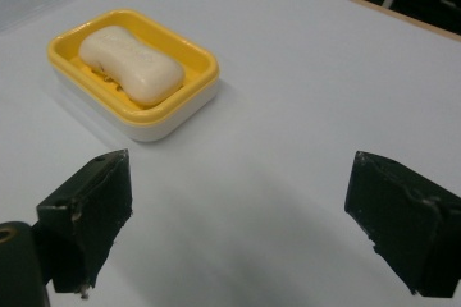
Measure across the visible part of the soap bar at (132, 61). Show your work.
Real size: about 3.8 cm
Edge pixels: (118, 83), (144, 44)
Size in the image = sqrt((144 - 118)^2 + (83 - 44)^2) = 47 px
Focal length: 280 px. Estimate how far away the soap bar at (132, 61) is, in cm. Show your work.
Distance = focal length * real size / size in the image = 280 * 3.8 / 47 = 22.6 cm
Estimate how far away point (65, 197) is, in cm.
6.5
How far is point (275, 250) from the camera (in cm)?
17.7
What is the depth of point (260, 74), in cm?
27.2
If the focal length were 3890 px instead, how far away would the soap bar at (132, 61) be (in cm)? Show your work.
Distance = focal length * real size / size in the image = 3890 * 3.8 / 47 = 314.5 cm
